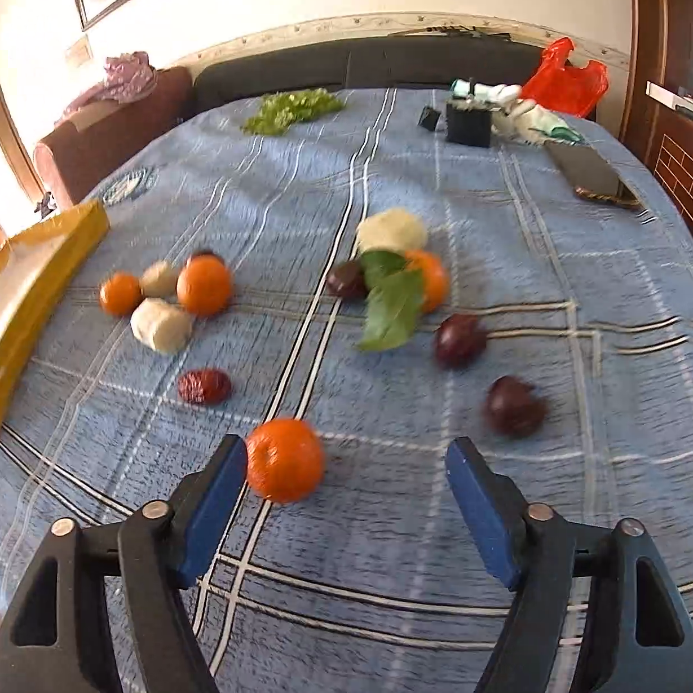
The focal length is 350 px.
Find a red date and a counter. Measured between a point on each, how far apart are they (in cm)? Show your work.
Red date: at (204, 385), depth ≈ 16.8 cm
Counter: at (407, 515), depth ≈ 12.7 cm
Gap across the image ≈ 10.9 cm
Depth gap = 16.8 − 12.7 = 4.1 cm
Straight-line distance = √(gap across the image² + depth gap²) = √(10.9² + 4.1²) = 11.6 cm
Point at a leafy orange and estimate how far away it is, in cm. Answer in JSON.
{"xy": [430, 279], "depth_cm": 17.8}
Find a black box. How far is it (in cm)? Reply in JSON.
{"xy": [468, 123], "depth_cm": 31.4}
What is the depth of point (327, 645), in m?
0.10
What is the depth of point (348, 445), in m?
0.15
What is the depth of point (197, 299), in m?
0.20
